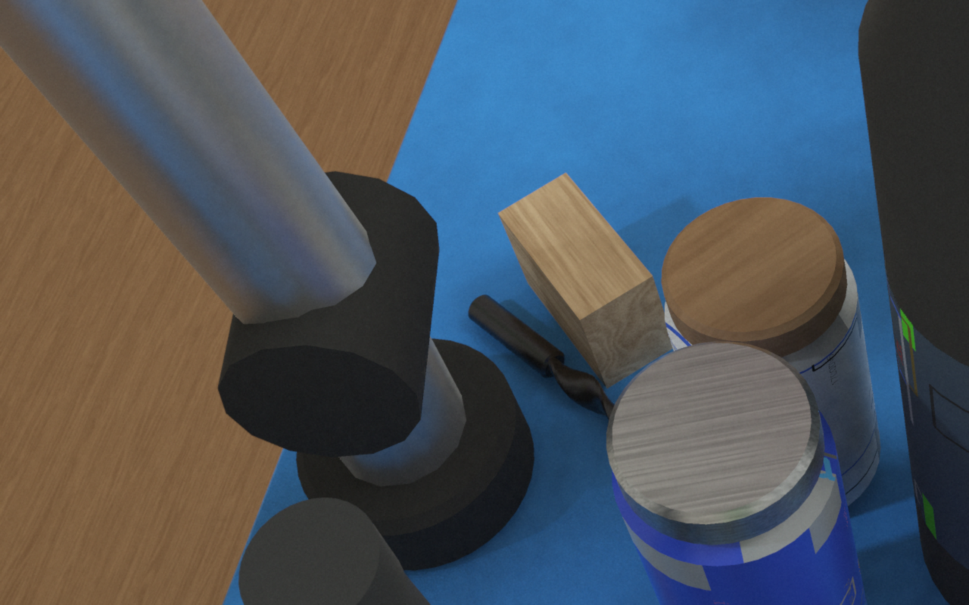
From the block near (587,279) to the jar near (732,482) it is 19.5 centimeters.
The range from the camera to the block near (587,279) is 57.0 centimeters.
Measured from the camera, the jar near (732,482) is 38.4 centimeters away.
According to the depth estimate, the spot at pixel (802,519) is 39.3 centimeters from the camera.
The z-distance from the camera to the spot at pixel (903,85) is 32.5 centimeters.
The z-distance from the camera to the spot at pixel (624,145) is 66.9 centimeters.
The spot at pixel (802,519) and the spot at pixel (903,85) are 12.3 centimeters apart.
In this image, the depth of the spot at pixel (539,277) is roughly 59.6 centimeters.
